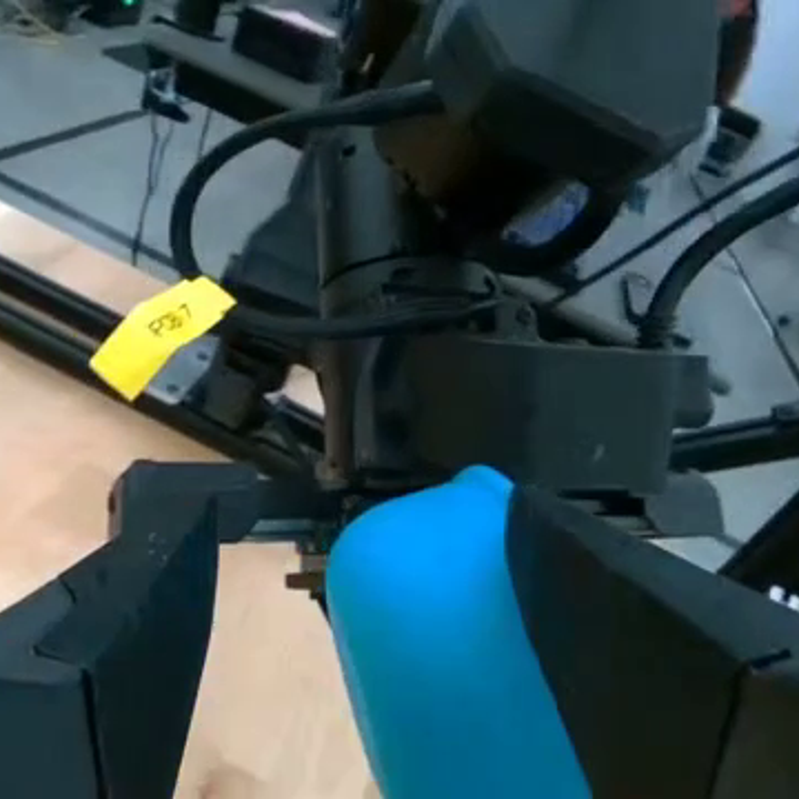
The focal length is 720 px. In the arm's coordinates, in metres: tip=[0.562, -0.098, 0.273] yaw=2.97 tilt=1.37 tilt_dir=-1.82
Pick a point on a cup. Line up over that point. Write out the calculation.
Cup: pixel (444, 633)
Going straight down, the gripper lands at: (335, 580)
Offset right in the picture ~ 0.016 m
Offset up in the picture ~ -0.009 m
Picture right, in the arm's axes = (cos(yaw), sin(yaw)) = (cos(2.97), sin(2.97)) = (-0.985, 0.171)
Picture up, in the arm's axes = (-sin(yaw), cos(yaw)) = (-0.171, -0.985)
Move = offset right * picture right + offset up * picture up = 0.016 * (-0.985, 0.171) + (-0.009) * (-0.171, -0.985) = (-0.014, 0.012) m
New position = tip + move = (0.562, -0.098) + (-0.014, 0.012) = (0.548, -0.086) m
Length of the move = sqrt((-0.014)**2 + 0.012**2) = 0.018 m
Lined up to begin with (within 0.02 m)? 0.018 < 0.02, so yes
